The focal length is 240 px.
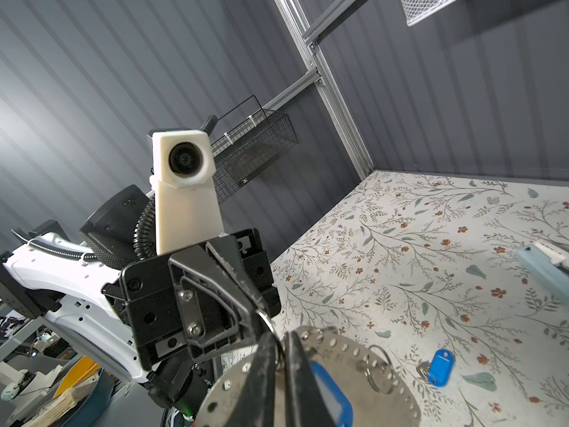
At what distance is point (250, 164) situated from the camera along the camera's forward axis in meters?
0.657

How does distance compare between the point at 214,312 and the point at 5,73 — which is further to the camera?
the point at 5,73

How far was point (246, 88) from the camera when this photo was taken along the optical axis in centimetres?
72.4

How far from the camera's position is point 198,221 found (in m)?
0.170

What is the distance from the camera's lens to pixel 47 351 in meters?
1.175

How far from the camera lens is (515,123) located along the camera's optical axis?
0.460 meters

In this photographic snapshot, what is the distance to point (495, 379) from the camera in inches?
11.68

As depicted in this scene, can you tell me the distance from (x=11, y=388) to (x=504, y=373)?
59.49 inches

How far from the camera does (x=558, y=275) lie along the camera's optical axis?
31.2cm

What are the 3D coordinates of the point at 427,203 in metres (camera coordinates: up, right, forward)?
(0.024, 0.345, 0.584)

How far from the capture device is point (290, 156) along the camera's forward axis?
0.818 metres

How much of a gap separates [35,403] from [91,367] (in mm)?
395

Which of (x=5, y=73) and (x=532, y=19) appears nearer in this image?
(x=532, y=19)

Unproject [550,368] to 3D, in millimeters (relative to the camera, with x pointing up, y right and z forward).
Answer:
(-162, 299, 280)

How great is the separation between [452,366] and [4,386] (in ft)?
5.460

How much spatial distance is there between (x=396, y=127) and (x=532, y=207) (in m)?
0.369

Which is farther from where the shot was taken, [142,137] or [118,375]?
[118,375]
